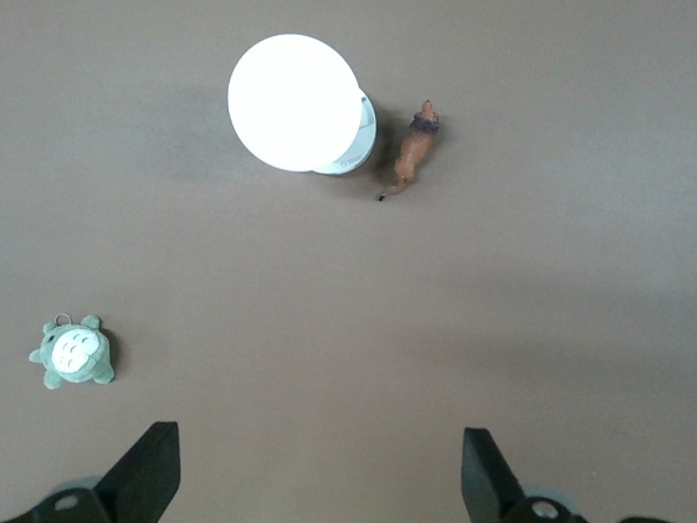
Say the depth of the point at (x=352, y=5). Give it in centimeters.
61.5 centimeters
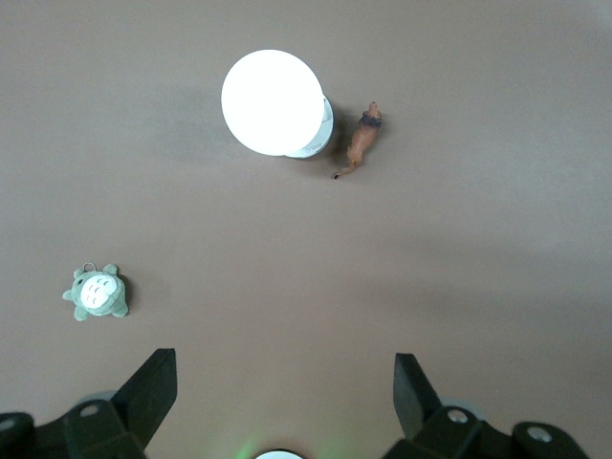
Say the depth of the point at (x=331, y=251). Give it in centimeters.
66.1 centimeters
